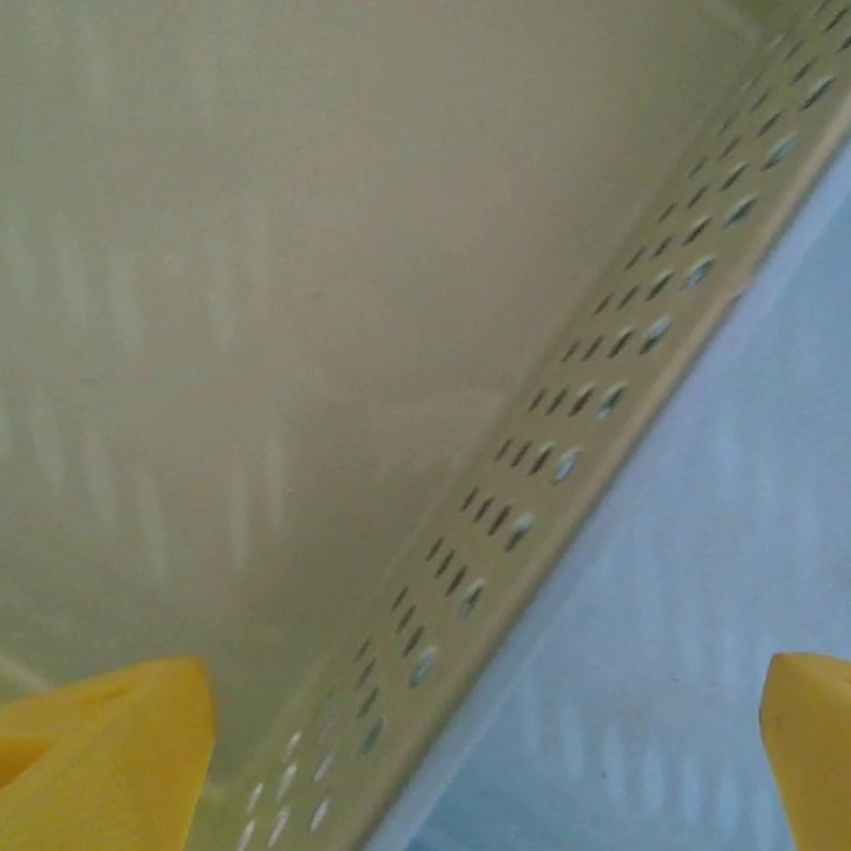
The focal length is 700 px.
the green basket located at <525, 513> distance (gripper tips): 4.4 centimeters
